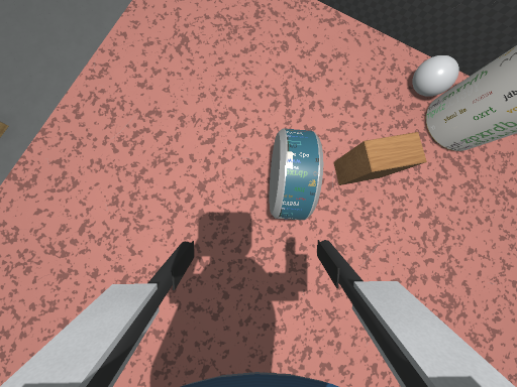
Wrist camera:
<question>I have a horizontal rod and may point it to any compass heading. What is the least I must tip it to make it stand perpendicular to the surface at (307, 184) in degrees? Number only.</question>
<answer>68</answer>
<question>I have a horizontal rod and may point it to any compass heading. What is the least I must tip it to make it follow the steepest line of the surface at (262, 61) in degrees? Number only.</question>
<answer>0</answer>
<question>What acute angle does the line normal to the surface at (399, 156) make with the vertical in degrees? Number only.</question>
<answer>0</answer>
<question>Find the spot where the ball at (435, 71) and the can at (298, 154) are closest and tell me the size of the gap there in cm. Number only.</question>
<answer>16</answer>
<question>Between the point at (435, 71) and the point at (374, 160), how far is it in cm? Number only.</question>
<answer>15</answer>
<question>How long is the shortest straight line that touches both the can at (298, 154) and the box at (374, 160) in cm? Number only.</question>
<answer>4</answer>
